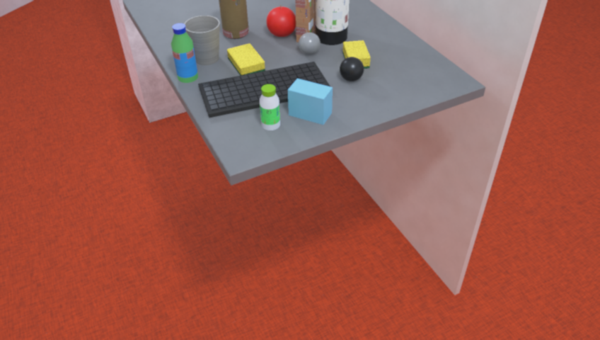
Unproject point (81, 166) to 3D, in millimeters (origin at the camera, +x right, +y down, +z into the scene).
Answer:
(-998, -15, 2548)

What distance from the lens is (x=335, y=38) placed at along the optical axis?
4.916 feet

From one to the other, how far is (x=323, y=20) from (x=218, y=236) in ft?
3.533

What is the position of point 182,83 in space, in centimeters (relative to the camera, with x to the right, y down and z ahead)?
(-29.3, -21.6, 139.1)

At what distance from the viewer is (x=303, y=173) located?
8.161 ft

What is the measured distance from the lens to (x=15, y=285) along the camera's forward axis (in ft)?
6.804

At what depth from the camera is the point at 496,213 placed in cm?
229.4

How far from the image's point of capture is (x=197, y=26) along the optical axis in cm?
144.6

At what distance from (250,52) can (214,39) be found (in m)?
0.096

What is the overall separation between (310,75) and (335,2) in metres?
0.212

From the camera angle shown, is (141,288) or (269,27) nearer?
(269,27)

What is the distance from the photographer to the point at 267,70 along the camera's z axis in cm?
140.1

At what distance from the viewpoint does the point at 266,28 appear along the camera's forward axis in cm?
158.4

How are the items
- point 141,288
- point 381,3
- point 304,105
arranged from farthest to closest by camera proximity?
point 141,288 > point 381,3 > point 304,105

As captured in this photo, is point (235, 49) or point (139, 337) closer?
point (235, 49)

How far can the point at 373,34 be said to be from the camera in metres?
1.551

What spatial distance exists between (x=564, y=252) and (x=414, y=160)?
72.9 centimetres
